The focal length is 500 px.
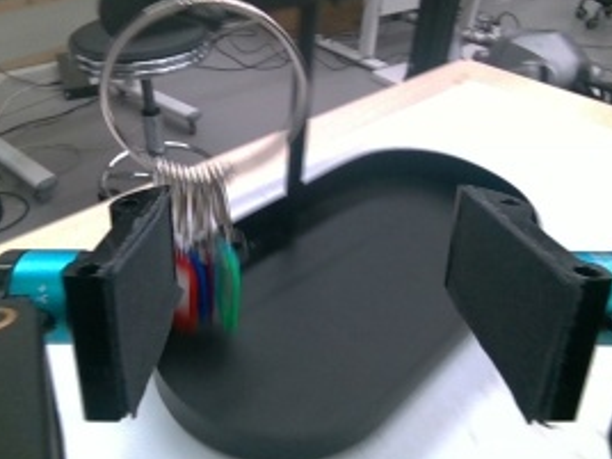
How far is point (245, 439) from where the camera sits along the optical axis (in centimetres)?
22.5

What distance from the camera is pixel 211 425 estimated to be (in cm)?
22.7

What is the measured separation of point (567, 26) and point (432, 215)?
118.70 inches

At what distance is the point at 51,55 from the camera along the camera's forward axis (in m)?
2.163

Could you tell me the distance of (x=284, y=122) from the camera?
1866mm

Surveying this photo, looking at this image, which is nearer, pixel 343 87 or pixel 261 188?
pixel 261 188

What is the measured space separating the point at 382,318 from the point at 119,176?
129.0cm

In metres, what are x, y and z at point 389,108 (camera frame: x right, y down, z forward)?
(0.094, -0.138, 0.568)

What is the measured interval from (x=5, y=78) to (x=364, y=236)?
2.247 m

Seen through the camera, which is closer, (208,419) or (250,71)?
(208,419)

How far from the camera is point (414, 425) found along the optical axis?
0.863 ft

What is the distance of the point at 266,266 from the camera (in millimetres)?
344

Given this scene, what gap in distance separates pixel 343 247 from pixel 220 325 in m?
0.113

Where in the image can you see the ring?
(202,85)

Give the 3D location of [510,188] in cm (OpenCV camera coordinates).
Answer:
(15.5, -3.2, 38.8)

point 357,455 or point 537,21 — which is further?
point 537,21

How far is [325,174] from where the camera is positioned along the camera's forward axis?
385 mm

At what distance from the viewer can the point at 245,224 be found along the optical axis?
1.120ft
